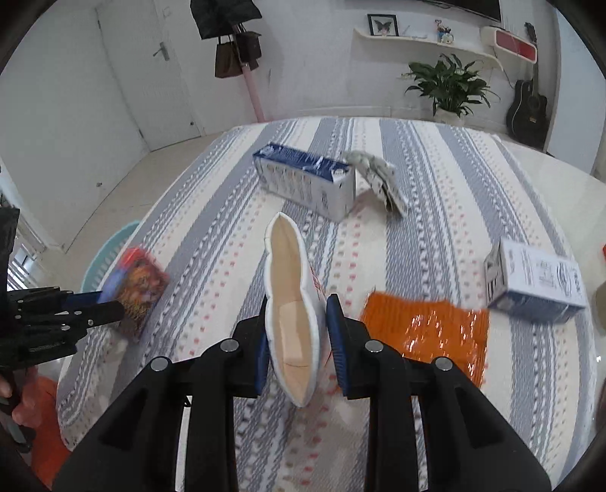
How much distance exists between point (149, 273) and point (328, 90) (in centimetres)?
160.8

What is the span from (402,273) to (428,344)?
0.073 metres

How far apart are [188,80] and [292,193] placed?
1.915 m

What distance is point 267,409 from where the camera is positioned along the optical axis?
0.464 feet

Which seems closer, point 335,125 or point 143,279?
point 143,279

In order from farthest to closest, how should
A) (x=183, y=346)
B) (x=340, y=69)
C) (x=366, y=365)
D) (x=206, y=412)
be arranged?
(x=340, y=69), (x=183, y=346), (x=366, y=365), (x=206, y=412)

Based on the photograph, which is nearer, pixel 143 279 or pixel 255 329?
pixel 255 329

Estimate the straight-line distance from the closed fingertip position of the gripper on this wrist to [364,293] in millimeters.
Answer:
82

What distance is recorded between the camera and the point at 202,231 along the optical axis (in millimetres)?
282

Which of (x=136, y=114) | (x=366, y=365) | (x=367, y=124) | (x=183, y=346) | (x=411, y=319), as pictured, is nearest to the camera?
(x=366, y=365)

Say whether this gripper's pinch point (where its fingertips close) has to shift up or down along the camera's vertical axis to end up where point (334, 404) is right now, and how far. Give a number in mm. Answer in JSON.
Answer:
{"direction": "down", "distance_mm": 77}

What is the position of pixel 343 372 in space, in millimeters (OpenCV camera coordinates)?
(13, 42, 68)

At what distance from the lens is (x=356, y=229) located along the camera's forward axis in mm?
239

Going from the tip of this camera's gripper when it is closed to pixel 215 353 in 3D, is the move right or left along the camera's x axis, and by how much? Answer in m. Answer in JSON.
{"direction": "left", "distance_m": 0.031}

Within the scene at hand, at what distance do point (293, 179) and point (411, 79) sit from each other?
152.7 centimetres

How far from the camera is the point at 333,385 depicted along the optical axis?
148 mm

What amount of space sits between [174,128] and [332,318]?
2.360 meters

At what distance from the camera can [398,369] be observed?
6.0 centimetres

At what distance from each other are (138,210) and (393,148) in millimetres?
1454

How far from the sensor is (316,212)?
0.262m

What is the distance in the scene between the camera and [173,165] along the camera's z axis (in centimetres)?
151.0

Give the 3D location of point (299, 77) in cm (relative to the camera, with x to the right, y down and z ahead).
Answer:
(-2.6, -115.0, 129.1)

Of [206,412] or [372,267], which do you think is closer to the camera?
[206,412]

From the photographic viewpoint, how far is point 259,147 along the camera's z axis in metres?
0.411

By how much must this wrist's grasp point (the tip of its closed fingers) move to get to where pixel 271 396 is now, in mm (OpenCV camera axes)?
(-24, 76, 19)

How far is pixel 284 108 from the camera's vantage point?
1495 mm

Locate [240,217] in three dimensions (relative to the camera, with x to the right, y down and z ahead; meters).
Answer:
(-0.078, -0.037, 0.285)
